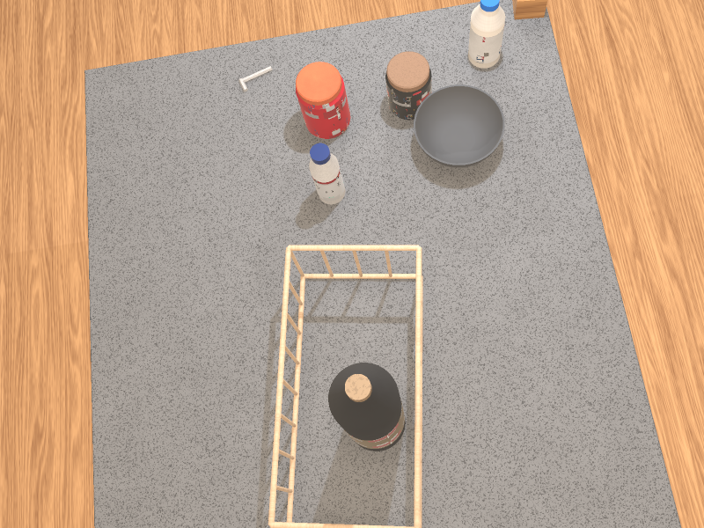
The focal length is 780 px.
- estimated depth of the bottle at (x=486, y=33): 4.1 feet
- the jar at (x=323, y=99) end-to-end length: 0.4 feet
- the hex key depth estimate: 4.6 feet
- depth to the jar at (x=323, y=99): 4.0 feet
